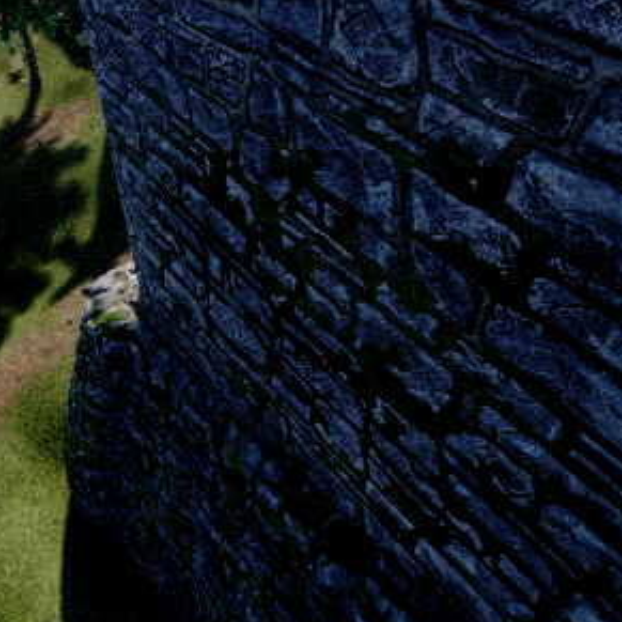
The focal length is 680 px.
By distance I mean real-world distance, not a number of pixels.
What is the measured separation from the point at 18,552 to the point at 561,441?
11.1 meters

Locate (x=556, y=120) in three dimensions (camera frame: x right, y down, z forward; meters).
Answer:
(0.93, -0.75, 2.73)

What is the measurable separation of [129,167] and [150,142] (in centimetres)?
84

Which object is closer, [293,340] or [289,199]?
[289,199]

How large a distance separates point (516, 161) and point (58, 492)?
40.8ft

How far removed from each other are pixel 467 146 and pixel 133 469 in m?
8.50

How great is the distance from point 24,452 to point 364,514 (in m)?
9.63

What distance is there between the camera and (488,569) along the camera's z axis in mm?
5121

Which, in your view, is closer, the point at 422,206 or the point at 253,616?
the point at 422,206

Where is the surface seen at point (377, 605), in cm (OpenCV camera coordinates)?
(46, 233, 631)

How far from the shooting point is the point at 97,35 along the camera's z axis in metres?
5.51

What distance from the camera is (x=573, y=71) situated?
2561 millimetres

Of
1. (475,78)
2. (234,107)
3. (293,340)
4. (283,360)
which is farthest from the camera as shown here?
(283,360)

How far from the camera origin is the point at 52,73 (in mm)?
22431

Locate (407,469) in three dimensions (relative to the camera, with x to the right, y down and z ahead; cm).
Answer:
(62, 105, 527)

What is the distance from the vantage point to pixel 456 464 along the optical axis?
4715mm

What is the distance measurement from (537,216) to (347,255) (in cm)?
148

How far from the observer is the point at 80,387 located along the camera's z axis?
10004 mm

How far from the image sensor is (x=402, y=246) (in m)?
3.89

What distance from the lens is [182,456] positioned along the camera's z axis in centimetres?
884

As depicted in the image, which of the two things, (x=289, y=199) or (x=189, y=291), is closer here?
(x=289, y=199)

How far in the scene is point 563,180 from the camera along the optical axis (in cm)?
288

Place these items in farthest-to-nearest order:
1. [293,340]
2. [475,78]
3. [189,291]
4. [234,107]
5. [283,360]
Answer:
1. [189,291]
2. [283,360]
3. [293,340]
4. [234,107]
5. [475,78]
